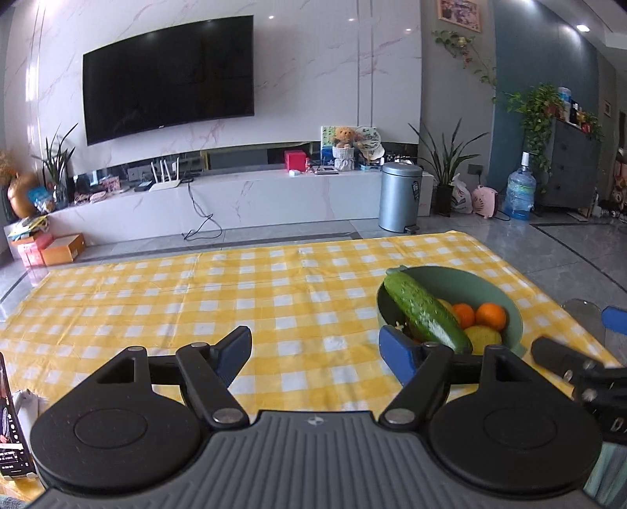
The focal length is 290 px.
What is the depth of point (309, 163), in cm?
194.4
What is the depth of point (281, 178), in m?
1.729
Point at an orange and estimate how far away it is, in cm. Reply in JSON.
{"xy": [490, 315], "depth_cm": 32.9}
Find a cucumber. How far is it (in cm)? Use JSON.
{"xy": [432, 320], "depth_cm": 28.0}
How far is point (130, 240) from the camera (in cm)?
169.8
